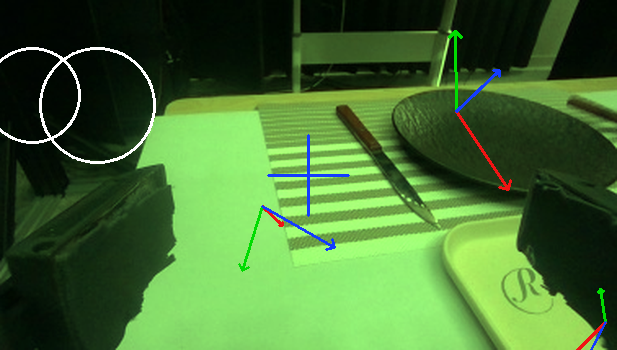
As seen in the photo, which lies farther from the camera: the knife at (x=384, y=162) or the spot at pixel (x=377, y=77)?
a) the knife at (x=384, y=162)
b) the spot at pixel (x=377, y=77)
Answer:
b) the spot at pixel (x=377, y=77)
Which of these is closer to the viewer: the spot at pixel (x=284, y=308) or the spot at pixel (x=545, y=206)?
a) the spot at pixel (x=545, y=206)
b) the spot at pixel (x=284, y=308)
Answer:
a) the spot at pixel (x=545, y=206)
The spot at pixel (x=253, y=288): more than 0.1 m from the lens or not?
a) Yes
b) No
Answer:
a) Yes
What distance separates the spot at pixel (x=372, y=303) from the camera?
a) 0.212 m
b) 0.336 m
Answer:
a) 0.212 m
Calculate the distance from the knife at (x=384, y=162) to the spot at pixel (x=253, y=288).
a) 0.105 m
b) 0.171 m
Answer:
b) 0.171 m
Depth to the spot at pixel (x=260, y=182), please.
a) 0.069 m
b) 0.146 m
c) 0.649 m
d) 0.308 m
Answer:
d) 0.308 m
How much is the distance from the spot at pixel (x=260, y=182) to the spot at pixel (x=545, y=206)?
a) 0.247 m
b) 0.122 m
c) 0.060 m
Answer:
a) 0.247 m
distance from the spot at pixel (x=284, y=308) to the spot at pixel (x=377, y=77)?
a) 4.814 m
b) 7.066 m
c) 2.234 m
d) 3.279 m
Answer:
c) 2.234 m
